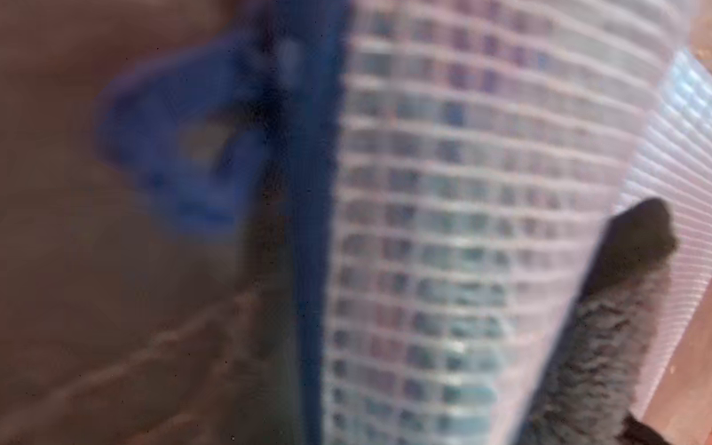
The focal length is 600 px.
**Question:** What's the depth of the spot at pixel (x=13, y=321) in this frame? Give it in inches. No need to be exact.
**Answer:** around 2 in

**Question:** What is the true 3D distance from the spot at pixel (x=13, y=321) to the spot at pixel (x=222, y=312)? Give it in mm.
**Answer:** around 19 mm

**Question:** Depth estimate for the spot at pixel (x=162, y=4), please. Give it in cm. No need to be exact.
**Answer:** around 5 cm

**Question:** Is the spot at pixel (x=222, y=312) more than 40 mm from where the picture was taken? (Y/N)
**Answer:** Y

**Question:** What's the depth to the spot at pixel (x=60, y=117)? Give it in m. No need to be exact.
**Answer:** around 0.04 m

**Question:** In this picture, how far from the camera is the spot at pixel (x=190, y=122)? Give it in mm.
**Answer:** around 50 mm

